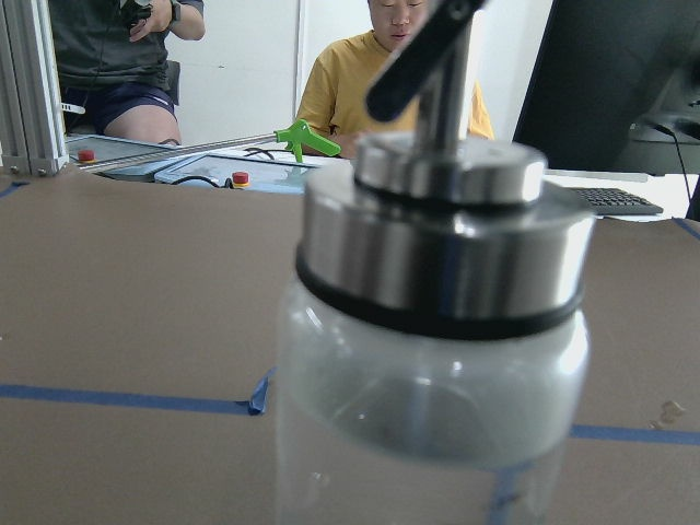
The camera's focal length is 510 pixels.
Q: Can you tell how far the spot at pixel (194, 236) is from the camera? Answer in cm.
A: 49.1 cm
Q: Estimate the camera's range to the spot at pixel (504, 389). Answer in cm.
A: 8.2 cm
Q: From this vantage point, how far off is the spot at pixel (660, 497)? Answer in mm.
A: 241 mm
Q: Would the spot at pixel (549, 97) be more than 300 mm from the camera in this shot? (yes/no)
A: yes
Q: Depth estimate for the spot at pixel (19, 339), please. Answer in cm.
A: 31.6 cm
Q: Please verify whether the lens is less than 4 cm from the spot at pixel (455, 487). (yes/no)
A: no
